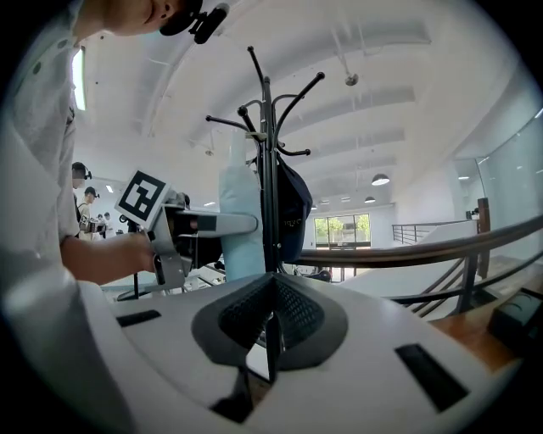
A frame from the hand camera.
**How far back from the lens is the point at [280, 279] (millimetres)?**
99

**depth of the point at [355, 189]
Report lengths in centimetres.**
542.6

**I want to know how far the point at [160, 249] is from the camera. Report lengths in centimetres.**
12.1

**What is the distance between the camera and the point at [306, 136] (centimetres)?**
346.8

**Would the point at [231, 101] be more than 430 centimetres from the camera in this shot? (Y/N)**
N.

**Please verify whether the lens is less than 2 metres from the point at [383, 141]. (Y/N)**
N.

